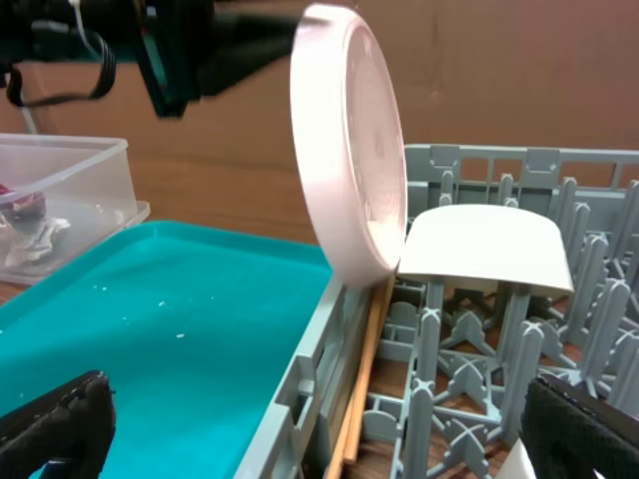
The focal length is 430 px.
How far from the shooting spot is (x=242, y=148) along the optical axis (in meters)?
0.718

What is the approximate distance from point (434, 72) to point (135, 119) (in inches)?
21.58

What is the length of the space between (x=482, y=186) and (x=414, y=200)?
71 mm

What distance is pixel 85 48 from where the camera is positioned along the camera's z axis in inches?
8.57

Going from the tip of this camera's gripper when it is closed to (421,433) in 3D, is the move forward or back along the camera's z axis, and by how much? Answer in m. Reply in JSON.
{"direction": "forward", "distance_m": 0.108}

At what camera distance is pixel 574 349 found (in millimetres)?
328

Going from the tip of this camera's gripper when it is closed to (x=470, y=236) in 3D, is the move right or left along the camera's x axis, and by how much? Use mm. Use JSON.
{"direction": "right", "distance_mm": 93}

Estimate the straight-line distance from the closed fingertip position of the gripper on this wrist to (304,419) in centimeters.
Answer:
11.9

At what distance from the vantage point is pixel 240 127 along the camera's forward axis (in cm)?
70.0

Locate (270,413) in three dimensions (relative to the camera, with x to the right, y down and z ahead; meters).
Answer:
(-0.020, 0.072, 0.179)

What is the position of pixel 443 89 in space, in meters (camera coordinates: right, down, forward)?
(0.159, -0.191, 0.550)

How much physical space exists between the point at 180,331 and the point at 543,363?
0.288m

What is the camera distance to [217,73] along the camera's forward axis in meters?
0.223

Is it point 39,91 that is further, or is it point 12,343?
point 39,91

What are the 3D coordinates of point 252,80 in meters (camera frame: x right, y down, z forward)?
(-0.102, -0.241, 0.651)

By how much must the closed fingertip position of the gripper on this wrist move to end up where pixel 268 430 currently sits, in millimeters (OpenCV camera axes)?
(-20, 42, 77)

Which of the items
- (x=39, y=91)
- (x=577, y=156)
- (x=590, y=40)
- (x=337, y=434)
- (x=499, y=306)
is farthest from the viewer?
(x=39, y=91)

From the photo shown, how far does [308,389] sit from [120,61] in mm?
195

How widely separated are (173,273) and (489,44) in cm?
44.6

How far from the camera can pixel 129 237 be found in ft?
1.690

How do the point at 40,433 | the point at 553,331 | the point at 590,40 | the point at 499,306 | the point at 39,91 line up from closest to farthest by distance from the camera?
the point at 40,433, the point at 553,331, the point at 499,306, the point at 590,40, the point at 39,91

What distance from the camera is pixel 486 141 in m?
0.562

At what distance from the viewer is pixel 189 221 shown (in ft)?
1.857

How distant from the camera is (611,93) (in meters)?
0.485

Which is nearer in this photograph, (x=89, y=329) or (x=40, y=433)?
(x=40, y=433)

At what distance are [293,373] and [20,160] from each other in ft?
2.014
